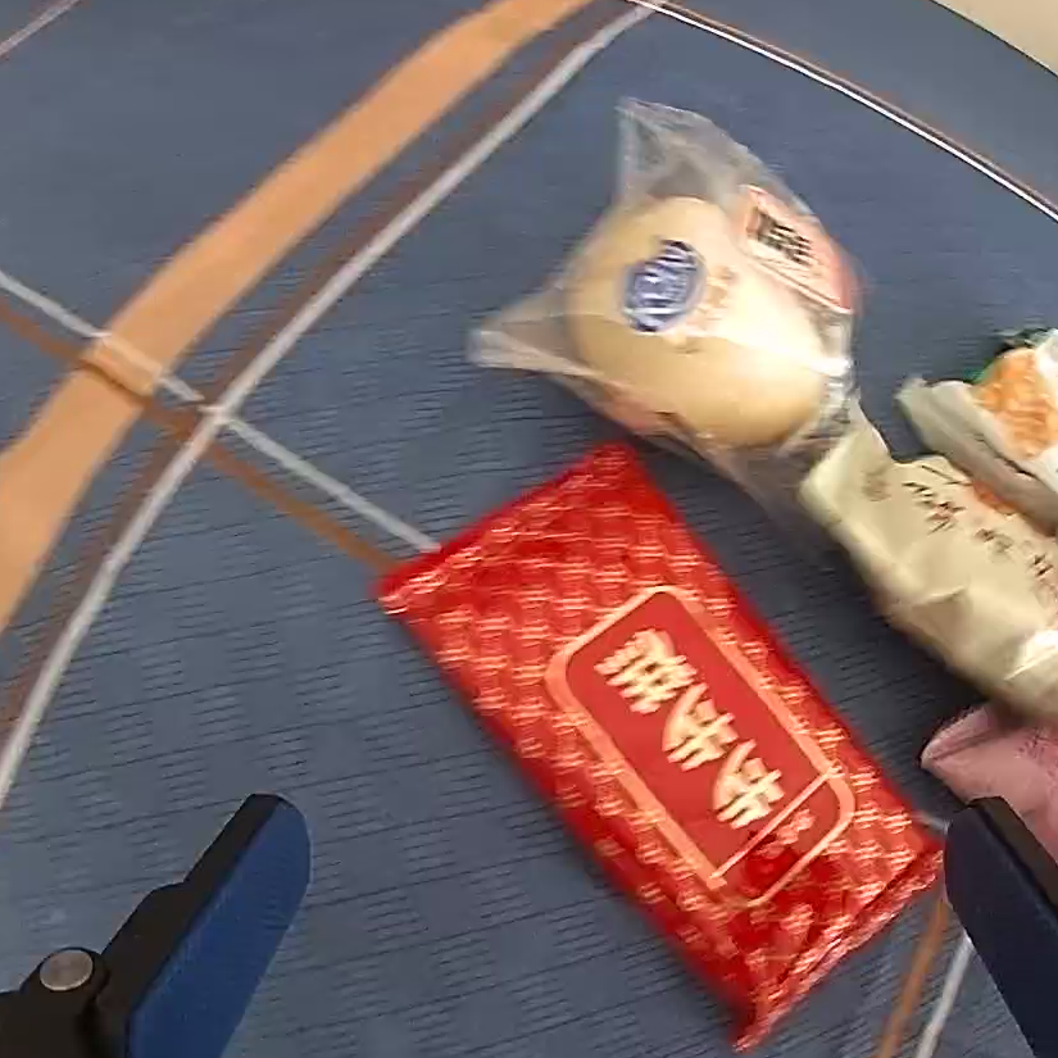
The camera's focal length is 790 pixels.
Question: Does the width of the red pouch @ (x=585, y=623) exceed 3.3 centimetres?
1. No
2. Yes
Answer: 2. Yes

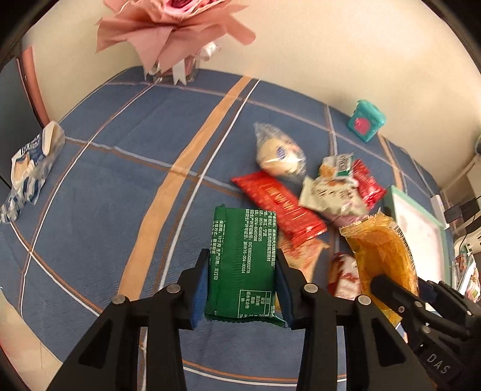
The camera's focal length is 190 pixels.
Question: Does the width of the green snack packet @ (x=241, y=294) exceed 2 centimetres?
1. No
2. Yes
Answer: 2. Yes

